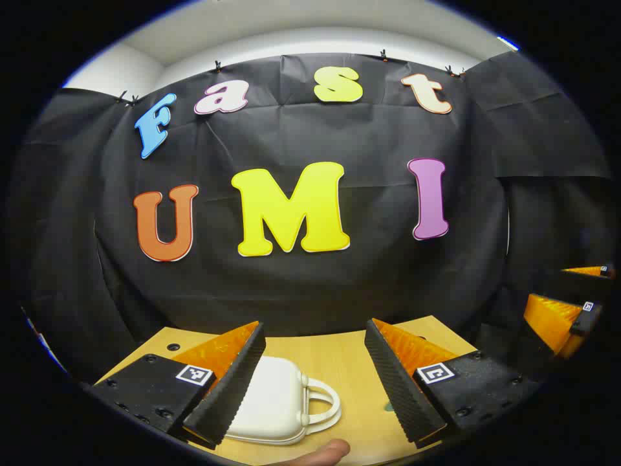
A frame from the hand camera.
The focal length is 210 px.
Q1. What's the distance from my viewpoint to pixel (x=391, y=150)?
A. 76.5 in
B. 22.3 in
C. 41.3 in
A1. B.

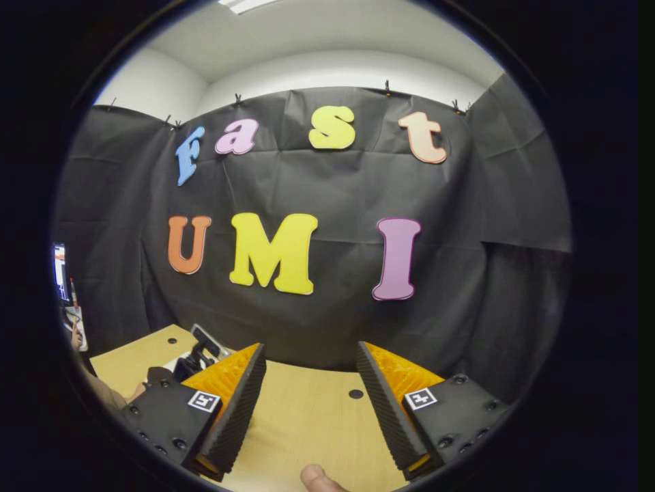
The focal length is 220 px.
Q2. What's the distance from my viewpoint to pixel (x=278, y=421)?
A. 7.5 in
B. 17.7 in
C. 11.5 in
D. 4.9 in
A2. B.

